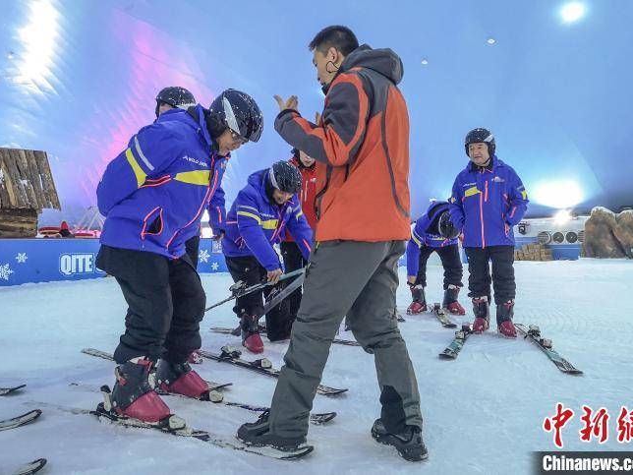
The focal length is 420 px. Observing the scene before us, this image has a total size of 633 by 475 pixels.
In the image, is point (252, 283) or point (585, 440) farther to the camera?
point (252, 283)

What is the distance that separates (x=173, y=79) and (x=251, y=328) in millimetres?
21117

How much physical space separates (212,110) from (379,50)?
33.6 inches

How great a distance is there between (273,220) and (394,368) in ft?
7.22

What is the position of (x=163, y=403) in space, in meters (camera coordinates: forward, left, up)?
(1.89, 0.68, -0.74)

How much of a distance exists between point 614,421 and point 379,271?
130 centimetres

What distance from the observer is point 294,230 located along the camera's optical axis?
387 centimetres

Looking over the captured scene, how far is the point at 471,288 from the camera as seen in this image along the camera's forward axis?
4136 millimetres

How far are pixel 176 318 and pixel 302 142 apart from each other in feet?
4.01

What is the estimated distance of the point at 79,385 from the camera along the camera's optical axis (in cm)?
242

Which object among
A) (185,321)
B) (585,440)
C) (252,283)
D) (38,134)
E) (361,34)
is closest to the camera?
(585,440)

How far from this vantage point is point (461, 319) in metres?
4.70

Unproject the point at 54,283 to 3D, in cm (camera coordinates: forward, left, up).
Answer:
(760, 467, -82)

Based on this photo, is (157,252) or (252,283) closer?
(157,252)

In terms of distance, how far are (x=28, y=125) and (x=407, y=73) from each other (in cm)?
1896

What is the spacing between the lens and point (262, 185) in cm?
360

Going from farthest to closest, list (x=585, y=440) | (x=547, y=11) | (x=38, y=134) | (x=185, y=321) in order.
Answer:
(x=38, y=134)
(x=547, y=11)
(x=185, y=321)
(x=585, y=440)

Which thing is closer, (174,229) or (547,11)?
(174,229)

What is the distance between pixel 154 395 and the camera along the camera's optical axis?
1896 mm

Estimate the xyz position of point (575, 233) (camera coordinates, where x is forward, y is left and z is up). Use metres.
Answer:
(16.96, -10.56, 0.16)

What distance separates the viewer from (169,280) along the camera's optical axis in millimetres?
2183

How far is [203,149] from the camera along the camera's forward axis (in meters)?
2.06

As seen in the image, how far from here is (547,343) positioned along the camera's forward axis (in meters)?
3.20
